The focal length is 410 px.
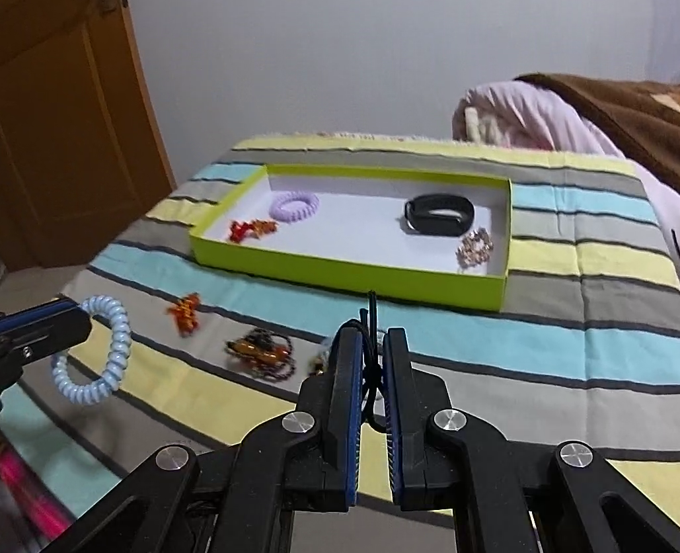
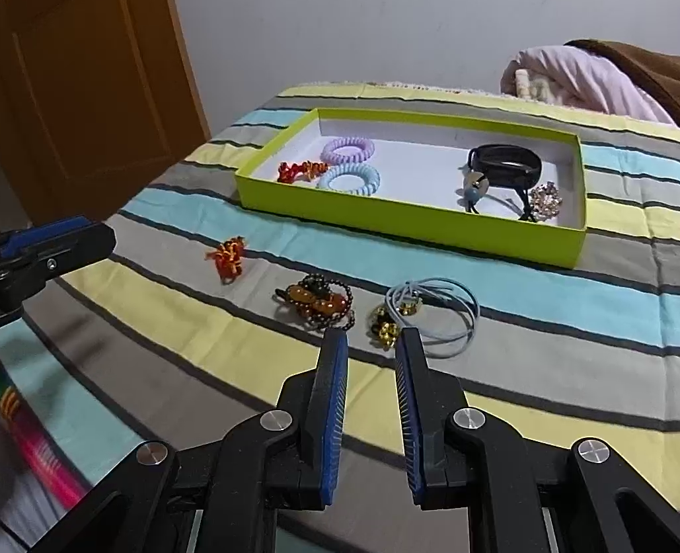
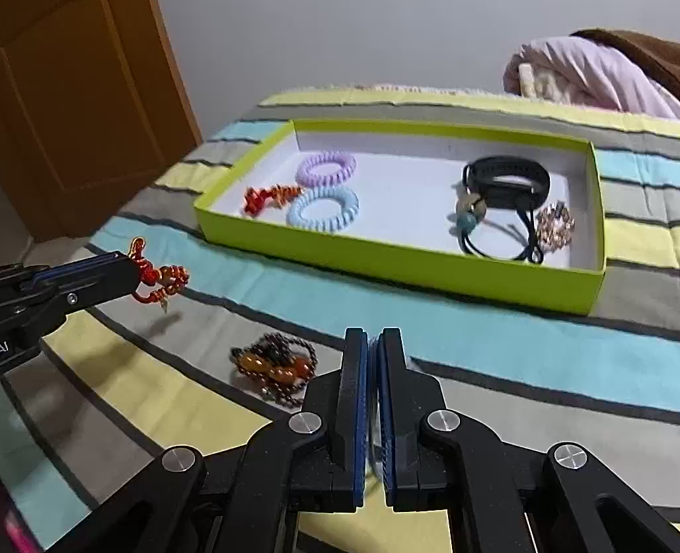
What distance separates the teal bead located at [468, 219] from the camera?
I'd say 25.6 cm.

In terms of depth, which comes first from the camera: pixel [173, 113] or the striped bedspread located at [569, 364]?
The striped bedspread located at [569, 364], I think.

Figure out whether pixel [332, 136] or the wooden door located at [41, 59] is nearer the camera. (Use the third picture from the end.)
Pixel [332, 136] sits closer.

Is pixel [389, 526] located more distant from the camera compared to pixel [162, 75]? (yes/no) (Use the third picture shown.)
no

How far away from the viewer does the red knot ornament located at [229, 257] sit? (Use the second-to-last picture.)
I'd estimate 29.2 cm.

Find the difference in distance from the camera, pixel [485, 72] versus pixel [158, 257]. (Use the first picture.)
By about 91.3 cm.

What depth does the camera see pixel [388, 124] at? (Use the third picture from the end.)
The camera is 143.2 cm from pixel [388, 124].

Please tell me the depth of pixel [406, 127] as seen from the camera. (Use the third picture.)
Estimated at 33.5 cm.

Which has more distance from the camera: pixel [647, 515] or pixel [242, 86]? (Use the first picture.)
That would be pixel [242, 86].

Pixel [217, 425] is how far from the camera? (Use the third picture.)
Maybe 20.0 cm.

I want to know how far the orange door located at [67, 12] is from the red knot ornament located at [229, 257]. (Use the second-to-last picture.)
I get 118.9 cm.

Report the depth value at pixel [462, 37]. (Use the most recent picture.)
I'd estimate 114.8 cm.

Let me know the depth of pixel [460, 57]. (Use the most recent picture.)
119.9 cm.

